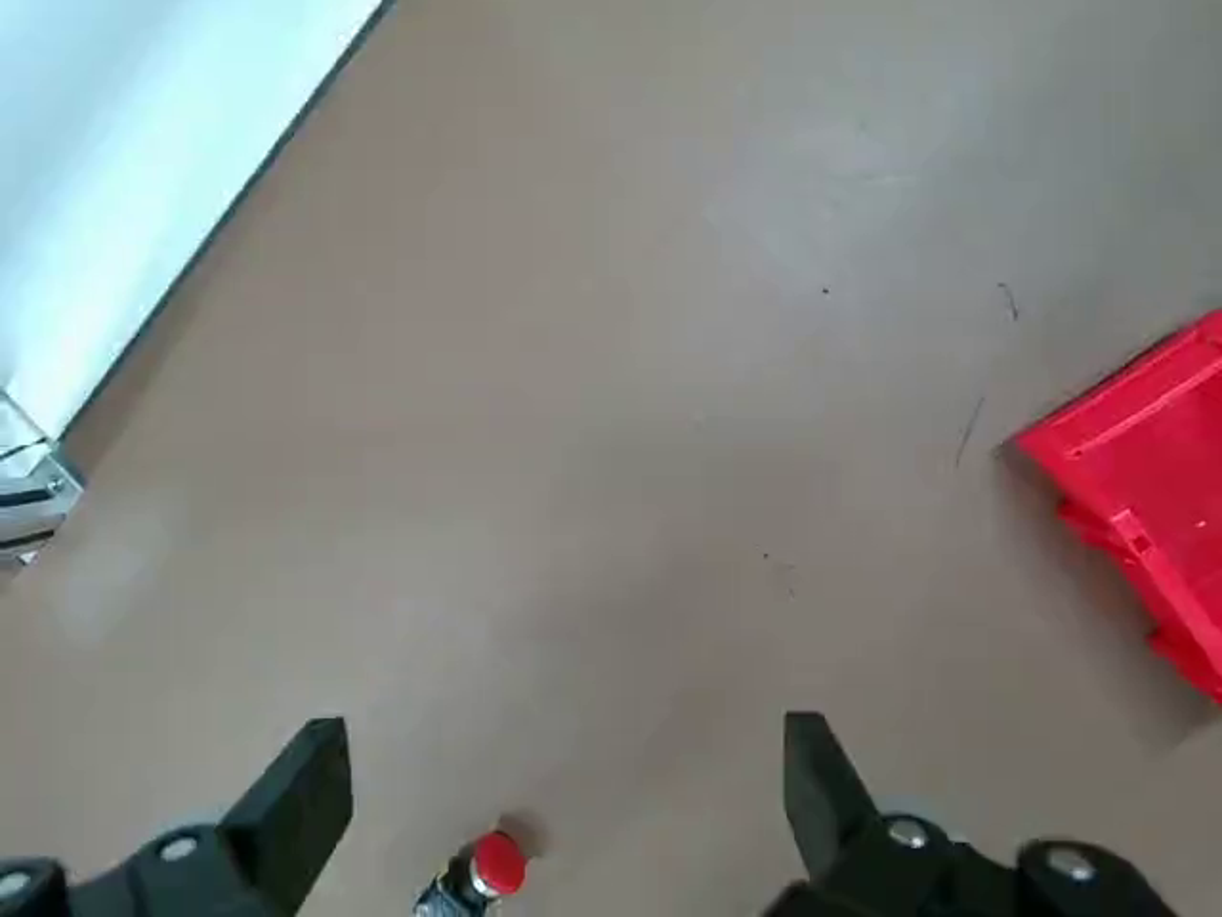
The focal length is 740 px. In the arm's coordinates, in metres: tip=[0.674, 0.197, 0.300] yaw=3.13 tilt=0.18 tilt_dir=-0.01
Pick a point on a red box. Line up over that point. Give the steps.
Red box: pixel (1131, 453)
Going straight down, the gripper lands at: (690, 498)
Error right in the picture ≈ 0.229 m
Error up in the picture ≈ 0.031 m
Picture right, in the arm's axes = (cos(yaw), sin(yaw)) = (cos(3.13), sin(3.13)) = (-1.000, 0.012)
Picture up, in the arm's axes = (-sin(yaw), cos(yaw)) = (-0.012, -1.000)
Move = error right × picture right + error up × picture up = 0.229 × (-1.000, 0.012) + 0.031 × (-0.012, -1.000) = (-0.229, -0.028) m
New position = tip + move = (0.674, 0.197) + (-0.229, -0.028) = (0.445, 0.169) m
Distance to move = √((-0.229)² + (-0.028)²) = 0.231 m
Lined up before the move (within 0.02 m)? 0.231 ≥ 0.02, so no
